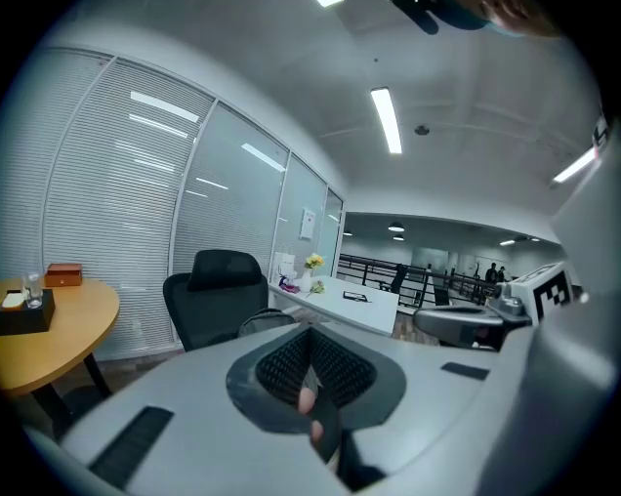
Query: How far off is point x=361, y=162 from whoever took this picture? (in m) Reply in plain English.
Result: Its depth is about 3.34 m.
Query: Can you tell how far point x=227, y=262 is from the camera? (in m) Reply in plain English.
Result: The camera is 0.62 m from point x=227, y=262.
Query: What's the range from the camera to point x=413, y=153? (in m) Reply in plain English.
Result: Looks like 2.52 m.
Query: Need depth of point x=364, y=120 from the camera. (in m) Reply in plain English.
Result: The camera is 2.05 m from point x=364, y=120.
Query: Quick one: depth of point x=268, y=128? (in m) Reply in plain English.
Result: It's about 1.42 m away.
Query: Please report the distance between the lens and point x=349, y=168. (in m) Reply in plain English.
Result: Looks like 3.51 m.
